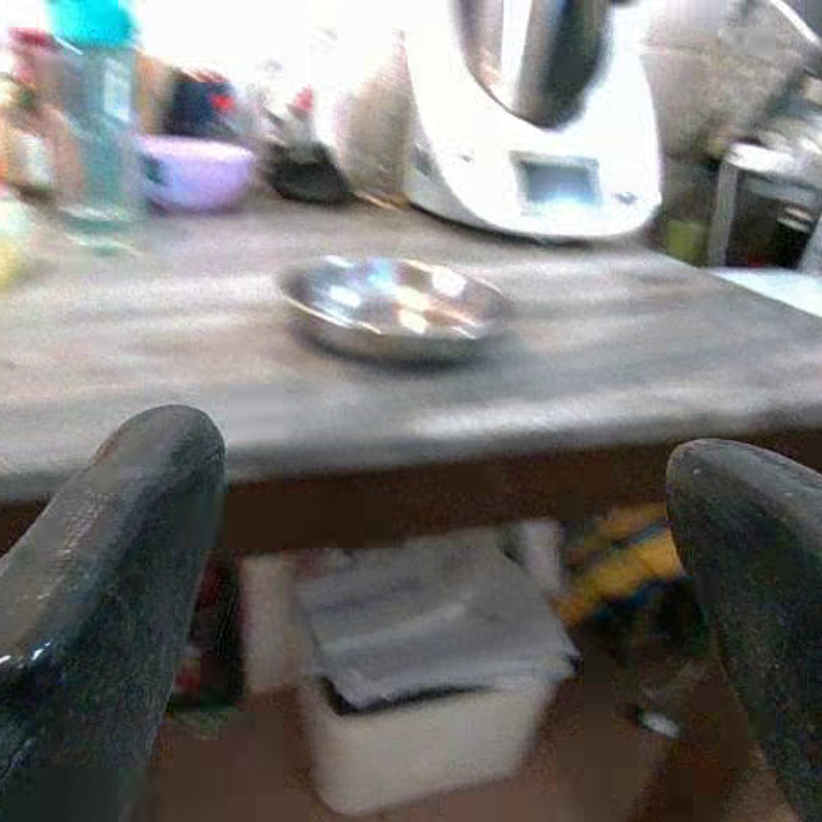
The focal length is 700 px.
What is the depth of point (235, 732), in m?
0.988
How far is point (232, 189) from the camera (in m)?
0.736
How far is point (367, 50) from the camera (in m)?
0.868
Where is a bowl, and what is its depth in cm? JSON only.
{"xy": [375, 307], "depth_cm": 47.8}
